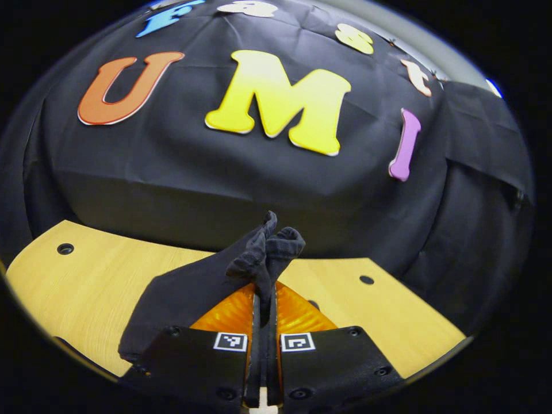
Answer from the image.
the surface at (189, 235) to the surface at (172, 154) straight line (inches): 8.8
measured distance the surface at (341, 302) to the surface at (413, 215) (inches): 23.3
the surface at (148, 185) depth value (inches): 13.4
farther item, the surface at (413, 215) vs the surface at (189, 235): surface at (413, 215)
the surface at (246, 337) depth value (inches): 2.4
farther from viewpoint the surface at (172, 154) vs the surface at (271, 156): surface at (271, 156)
